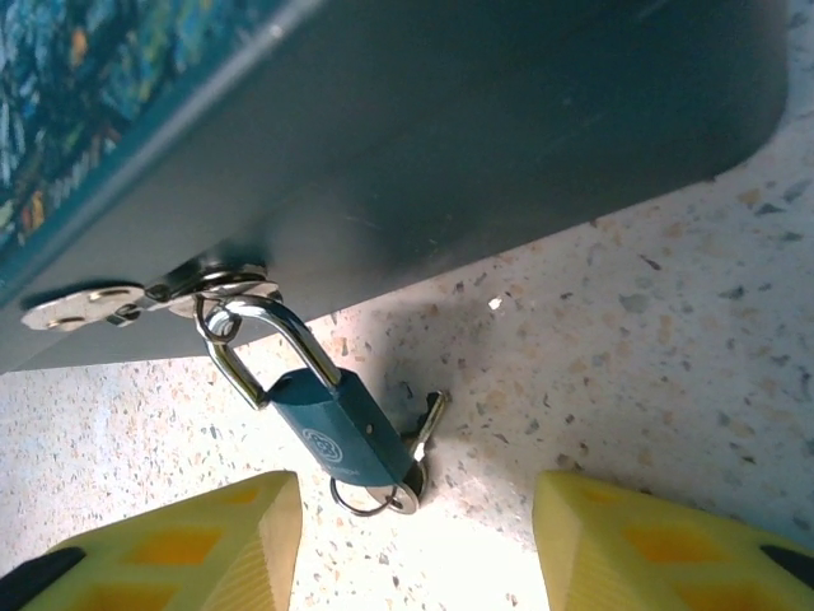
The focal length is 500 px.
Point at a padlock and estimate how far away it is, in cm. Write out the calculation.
Position in the image: (323, 400)
Endpoints: (218, 306), (397, 482)
Apparent size = √((397 - 218)² + (482 - 306)²) = 251 px
Real size ≈ 4.9 cm
Depth = focal length × real size / apparent size = 500 × 4.9 / 251 = 9.8 cm
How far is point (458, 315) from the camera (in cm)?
10.7
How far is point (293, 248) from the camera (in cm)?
7.5
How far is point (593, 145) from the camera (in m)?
0.061
